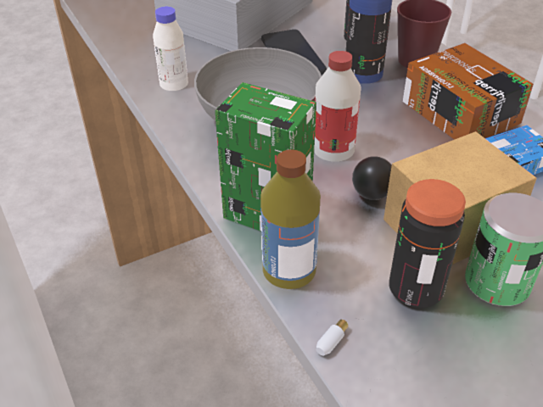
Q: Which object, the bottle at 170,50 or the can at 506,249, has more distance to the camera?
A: The more distant is the bottle.
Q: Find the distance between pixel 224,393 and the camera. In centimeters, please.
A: About 157 centimetres.
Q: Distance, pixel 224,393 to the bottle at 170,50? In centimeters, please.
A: The distance is about 90 centimetres.
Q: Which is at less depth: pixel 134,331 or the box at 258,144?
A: It's the box at 258,144.
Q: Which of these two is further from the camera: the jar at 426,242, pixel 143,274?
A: Pixel 143,274, I'd say.
